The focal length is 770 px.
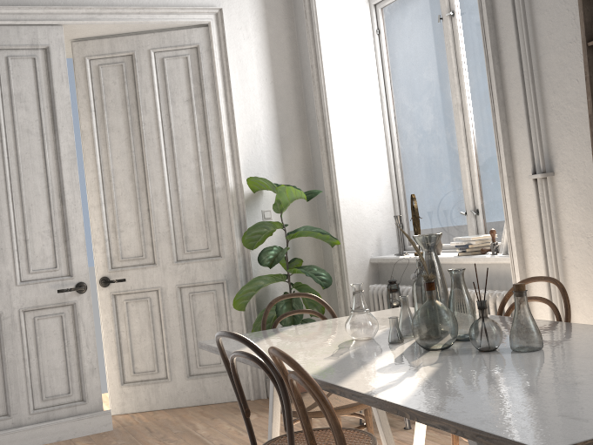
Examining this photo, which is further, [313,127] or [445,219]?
[313,127]

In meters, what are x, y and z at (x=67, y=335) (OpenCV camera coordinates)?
(-1.56, 0.77, 5.23)

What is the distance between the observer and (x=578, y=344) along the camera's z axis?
2510 millimetres

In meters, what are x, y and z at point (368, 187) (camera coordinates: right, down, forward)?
(0.54, -0.26, 5.81)

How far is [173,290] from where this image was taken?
5715 millimetres

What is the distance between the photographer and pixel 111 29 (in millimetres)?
5566

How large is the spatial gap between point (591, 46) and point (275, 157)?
9.62 ft

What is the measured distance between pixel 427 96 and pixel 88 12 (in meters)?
2.45

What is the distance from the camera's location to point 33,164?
518 centimetres

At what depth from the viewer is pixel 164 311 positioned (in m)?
5.71

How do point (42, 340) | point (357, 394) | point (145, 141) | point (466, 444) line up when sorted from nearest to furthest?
1. point (357, 394)
2. point (466, 444)
3. point (42, 340)
4. point (145, 141)

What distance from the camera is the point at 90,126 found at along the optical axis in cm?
570

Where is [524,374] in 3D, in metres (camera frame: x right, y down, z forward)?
(0.63, 0.42, 2.18)

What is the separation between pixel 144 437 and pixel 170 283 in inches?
46.8

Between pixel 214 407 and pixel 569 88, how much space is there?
11.0ft

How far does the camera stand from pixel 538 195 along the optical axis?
3.79 meters

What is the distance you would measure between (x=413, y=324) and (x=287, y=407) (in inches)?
20.1

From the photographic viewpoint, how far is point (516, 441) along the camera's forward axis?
1.59 m

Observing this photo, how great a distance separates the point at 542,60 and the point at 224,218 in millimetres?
2747

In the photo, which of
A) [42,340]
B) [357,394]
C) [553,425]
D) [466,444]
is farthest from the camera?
[42,340]

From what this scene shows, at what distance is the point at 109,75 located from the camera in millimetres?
5722

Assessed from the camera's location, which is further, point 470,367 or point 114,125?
point 114,125
